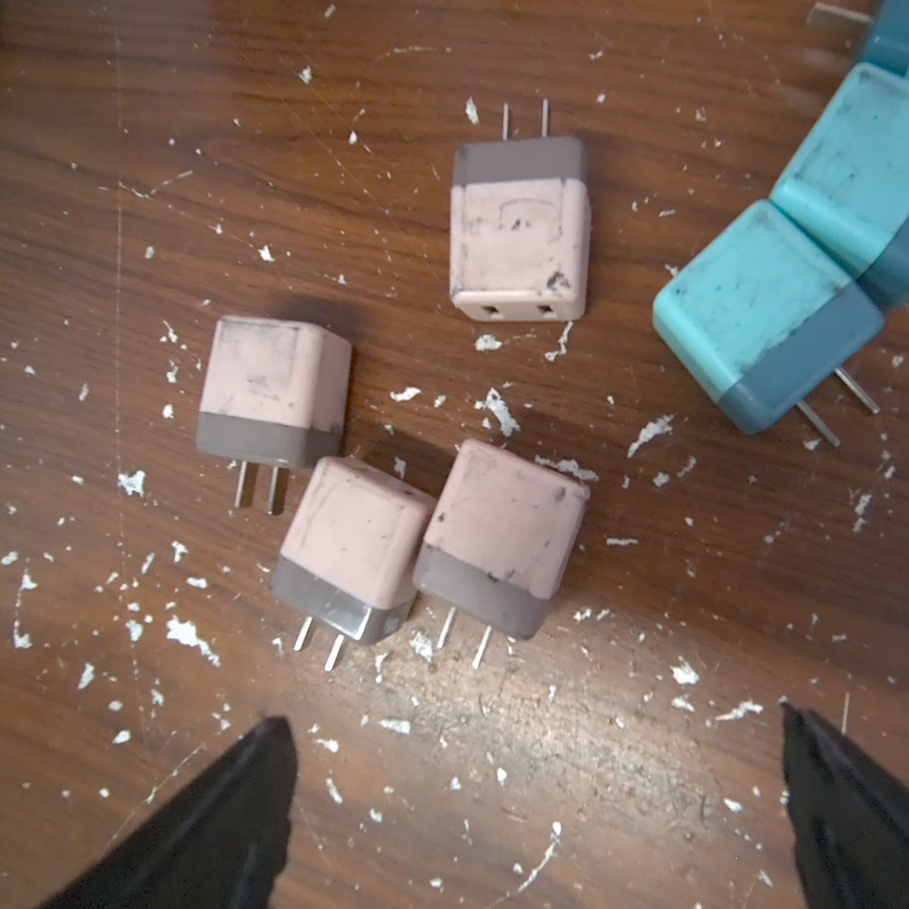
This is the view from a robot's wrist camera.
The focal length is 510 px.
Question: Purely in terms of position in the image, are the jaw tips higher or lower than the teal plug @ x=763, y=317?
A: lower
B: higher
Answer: A

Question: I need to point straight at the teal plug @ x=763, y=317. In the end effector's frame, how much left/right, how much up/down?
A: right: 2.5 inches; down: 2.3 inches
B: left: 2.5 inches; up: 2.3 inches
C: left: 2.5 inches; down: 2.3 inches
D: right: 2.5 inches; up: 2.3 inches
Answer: D

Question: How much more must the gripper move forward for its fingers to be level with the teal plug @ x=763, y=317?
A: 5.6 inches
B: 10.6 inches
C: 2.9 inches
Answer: C

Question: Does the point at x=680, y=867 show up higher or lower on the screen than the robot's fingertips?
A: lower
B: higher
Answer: A

